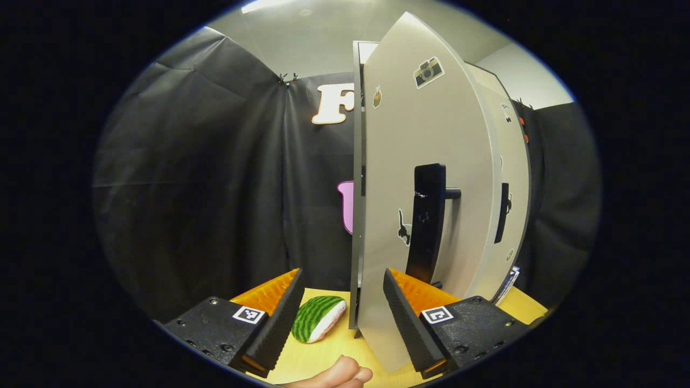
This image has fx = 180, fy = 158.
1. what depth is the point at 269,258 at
That's 0.720 m.
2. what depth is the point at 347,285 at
That's 0.866 m.
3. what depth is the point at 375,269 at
That's 0.292 m.
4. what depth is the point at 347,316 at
That's 0.520 m.
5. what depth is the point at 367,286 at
That's 0.328 m.
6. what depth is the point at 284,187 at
That's 0.840 m.
